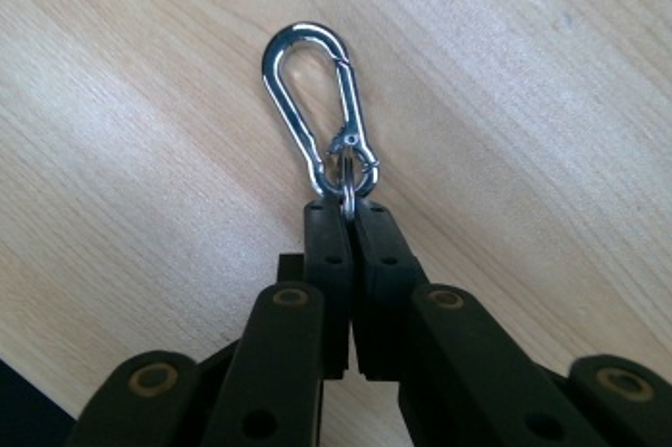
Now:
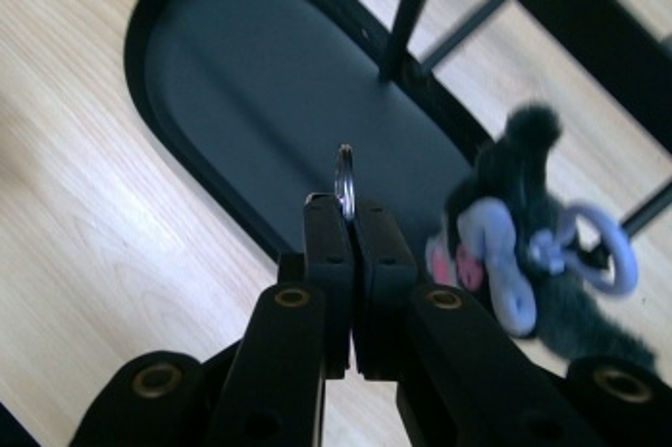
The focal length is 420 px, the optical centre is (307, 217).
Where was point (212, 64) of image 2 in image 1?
out of view
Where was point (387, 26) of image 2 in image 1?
out of view
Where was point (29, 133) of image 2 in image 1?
out of view
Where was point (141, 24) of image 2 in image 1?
out of view
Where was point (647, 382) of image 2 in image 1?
on the gripper
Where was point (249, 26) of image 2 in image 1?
out of view
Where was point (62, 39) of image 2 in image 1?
out of view
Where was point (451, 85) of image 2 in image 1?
out of view
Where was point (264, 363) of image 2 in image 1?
on the gripper
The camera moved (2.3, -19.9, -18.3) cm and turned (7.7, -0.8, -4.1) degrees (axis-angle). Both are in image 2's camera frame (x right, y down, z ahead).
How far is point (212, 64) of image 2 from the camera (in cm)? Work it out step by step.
Same point in image 1: out of view, so can't triangulate
Depth ≈ 30.0 cm
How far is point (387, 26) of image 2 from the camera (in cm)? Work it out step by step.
Same point in image 1: out of view, so can't triangulate
Depth ≈ 29.2 cm
